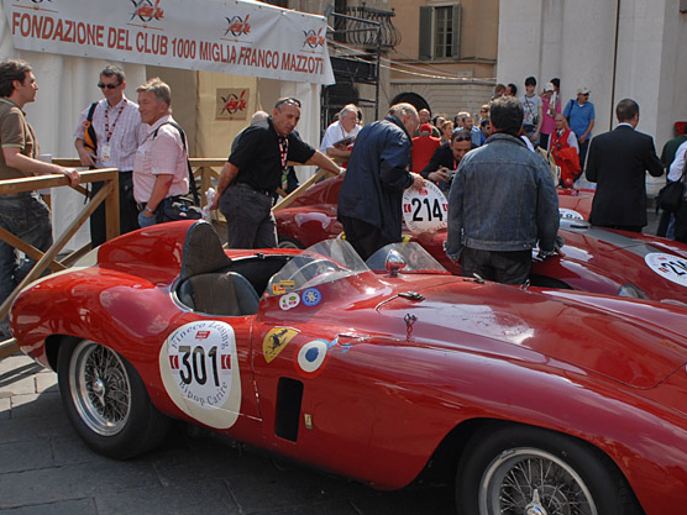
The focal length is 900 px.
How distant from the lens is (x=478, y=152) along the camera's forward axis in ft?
15.8

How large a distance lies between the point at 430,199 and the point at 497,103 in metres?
2.28

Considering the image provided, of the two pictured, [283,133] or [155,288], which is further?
[283,133]

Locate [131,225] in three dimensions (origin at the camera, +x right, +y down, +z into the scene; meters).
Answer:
(-1.66, -0.25, 7.39)

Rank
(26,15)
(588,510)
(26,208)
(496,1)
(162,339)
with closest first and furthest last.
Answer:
(588,510) → (162,339) → (26,208) → (26,15) → (496,1)

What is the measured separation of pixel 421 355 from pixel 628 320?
0.88 meters

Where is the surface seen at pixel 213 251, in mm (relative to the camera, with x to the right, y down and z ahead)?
(-590, -26, 4232)

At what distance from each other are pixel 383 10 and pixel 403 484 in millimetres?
29150

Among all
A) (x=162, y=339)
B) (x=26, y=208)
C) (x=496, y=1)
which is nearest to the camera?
(x=162, y=339)

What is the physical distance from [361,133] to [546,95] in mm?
9582

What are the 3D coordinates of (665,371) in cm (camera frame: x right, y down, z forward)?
(108, 38, 293)

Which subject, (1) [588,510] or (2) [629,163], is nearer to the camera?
(1) [588,510]

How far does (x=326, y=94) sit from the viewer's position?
27.0 metres

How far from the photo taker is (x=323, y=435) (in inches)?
127

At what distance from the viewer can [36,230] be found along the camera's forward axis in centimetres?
638

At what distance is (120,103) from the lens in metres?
7.63

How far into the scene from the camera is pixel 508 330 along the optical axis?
10.6 ft

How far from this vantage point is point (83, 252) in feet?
21.5

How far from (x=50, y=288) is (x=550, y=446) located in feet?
8.87

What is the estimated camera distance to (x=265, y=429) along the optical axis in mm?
3458

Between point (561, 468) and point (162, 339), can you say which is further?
point (162, 339)

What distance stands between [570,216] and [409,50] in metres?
29.3

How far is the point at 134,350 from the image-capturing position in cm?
393
